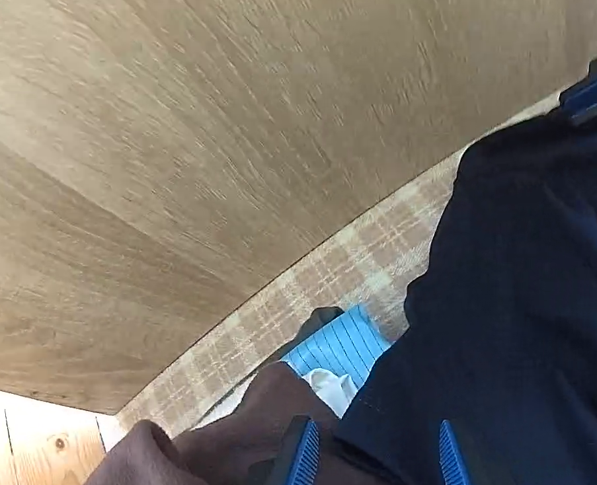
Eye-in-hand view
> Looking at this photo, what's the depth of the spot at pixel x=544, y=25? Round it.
19cm
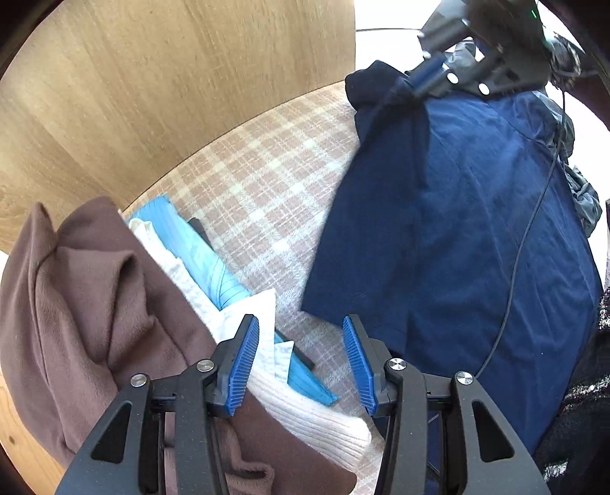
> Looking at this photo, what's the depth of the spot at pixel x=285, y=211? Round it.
21cm
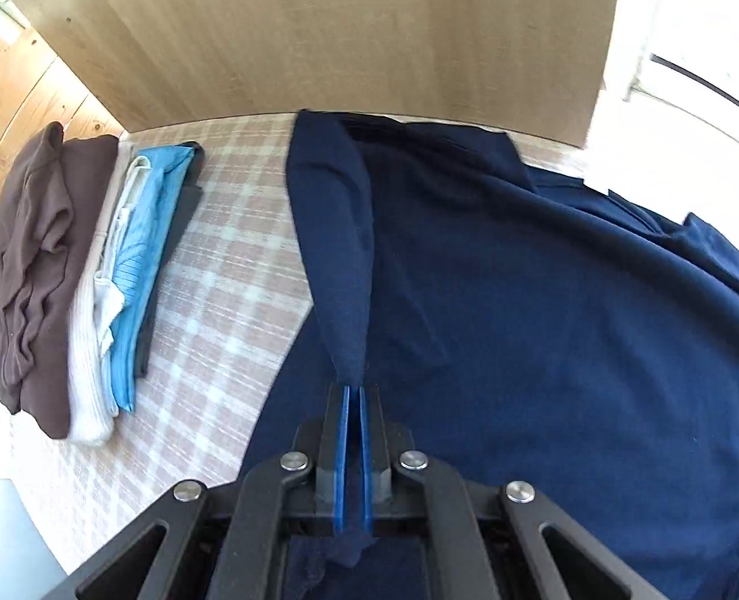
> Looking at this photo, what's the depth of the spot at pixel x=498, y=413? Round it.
18cm
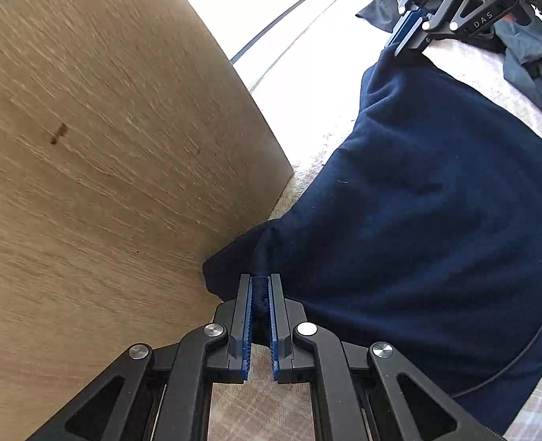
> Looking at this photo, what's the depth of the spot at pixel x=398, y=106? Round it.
14cm
